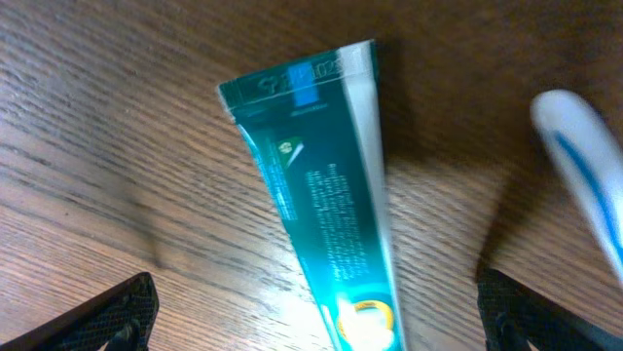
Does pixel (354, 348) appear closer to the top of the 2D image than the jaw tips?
No.
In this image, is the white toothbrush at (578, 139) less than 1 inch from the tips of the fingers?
No
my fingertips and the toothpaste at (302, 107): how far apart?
About 0.055 metres from the toothpaste at (302, 107).
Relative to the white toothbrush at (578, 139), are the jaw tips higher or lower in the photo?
The jaw tips are lower in the photo.
